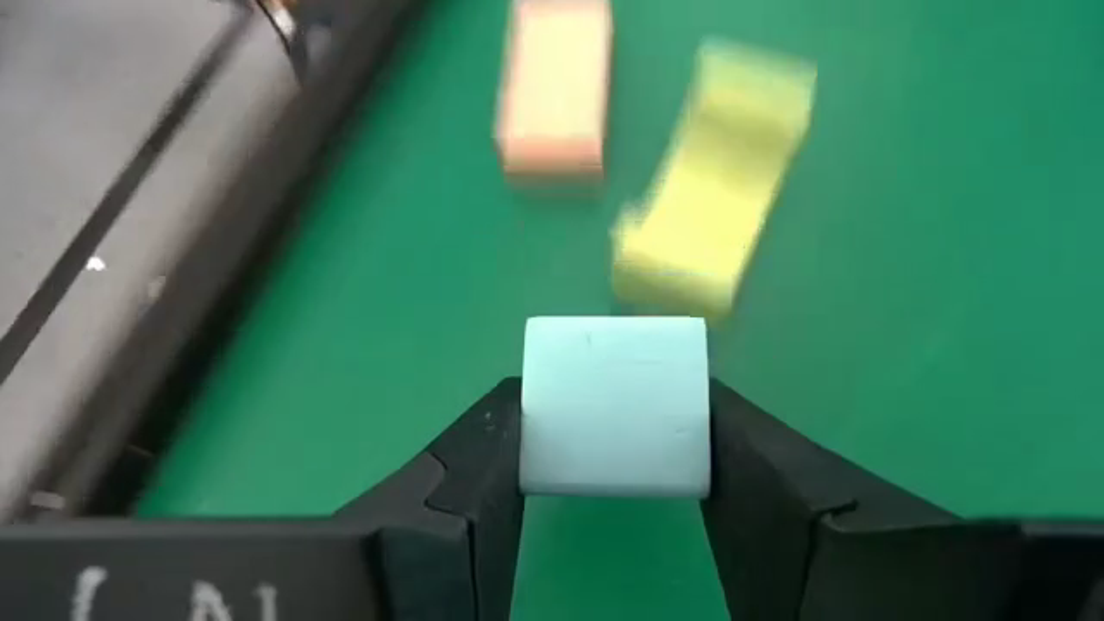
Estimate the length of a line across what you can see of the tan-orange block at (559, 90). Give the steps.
True size ≈ 3.2 cm
Endpoints: (502, 88), (609, 93)
Size in pixels = √((609 − 502)² + (93 − 88)²) = 107 px
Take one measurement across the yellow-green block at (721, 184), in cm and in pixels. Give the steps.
True size ≈ 3.1 cm
Endpoints: (662, 159), (772, 205)
Size in pixels = √((772 − 662)² + (205 − 159)²) = 119 px
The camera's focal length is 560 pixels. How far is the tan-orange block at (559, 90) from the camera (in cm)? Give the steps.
Distance from the camera = focal length × true size ÷ size in pixels = 560 × 3.2 ÷ 107 = 16.7 cm
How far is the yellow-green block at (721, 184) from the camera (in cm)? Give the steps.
Distance from the camera = focal length × true size ÷ size in pixels = 560 × 3.1 ÷ 119 = 14.6 cm
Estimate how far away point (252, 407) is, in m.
0.162
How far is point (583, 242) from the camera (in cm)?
16.7
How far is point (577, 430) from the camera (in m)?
0.091
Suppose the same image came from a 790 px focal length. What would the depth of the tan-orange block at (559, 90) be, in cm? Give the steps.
Distance from the camera = focal length × true size ÷ size in pixels = 790 × 3.2 ÷ 107 = 23.6 cm
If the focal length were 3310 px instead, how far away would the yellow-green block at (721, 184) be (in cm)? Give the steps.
Distance from the camera = focal length × true size ÷ size in pixels = 3310 × 3.1 ÷ 119 = 86.2 cm
